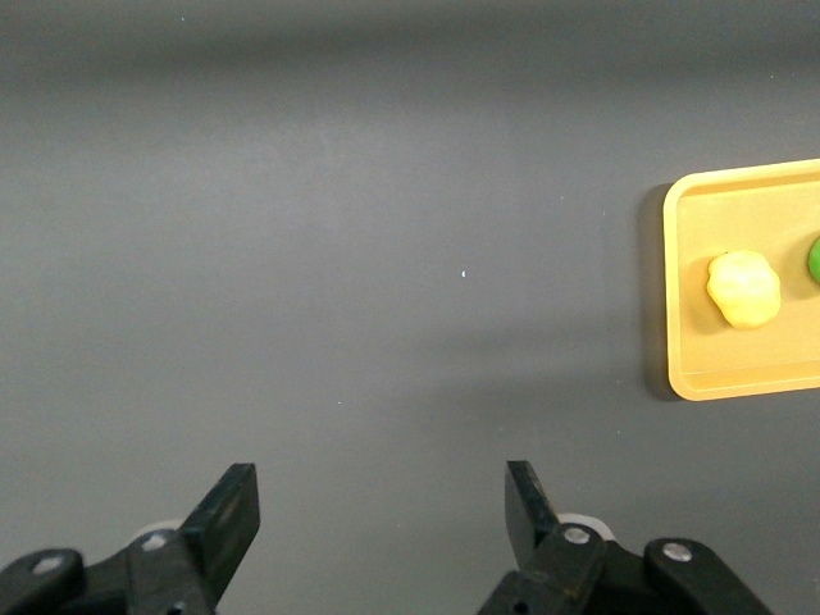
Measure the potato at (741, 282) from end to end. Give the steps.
Physical size ≈ 8.7 cm
Edge pixels: (722, 255), (768, 320)
Size in the image = sqrt((768 - 722)^2 + (320 - 255)^2) = 80 px
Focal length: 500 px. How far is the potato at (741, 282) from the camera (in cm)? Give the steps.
Depth = focal length * physical size / size in the image = 500 * 8.7 / 80 = 54.4 cm
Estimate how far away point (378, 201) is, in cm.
57.8
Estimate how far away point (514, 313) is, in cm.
59.8
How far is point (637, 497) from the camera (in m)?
0.632
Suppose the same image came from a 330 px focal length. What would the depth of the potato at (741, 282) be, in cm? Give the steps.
Depth = focal length * physical size / size in the image = 330 * 8.7 / 80 = 35.9 cm
